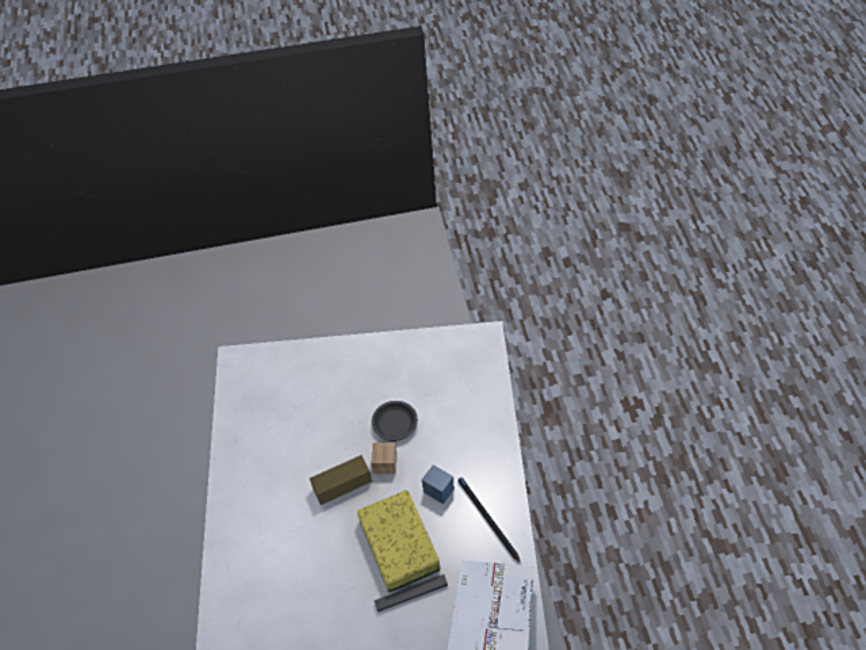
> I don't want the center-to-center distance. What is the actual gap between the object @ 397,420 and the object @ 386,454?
Approx. 1.3 cm.
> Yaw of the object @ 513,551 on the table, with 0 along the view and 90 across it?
Approx. 27°.
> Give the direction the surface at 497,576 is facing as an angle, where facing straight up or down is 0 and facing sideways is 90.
Approx. 21°.
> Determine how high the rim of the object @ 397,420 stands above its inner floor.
Approx. 0.8 cm.
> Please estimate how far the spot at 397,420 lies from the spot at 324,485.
Approx. 13.2 cm.
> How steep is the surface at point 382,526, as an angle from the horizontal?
Approx. 0°.
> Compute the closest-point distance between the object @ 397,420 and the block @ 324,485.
Approx. 3.8 cm.
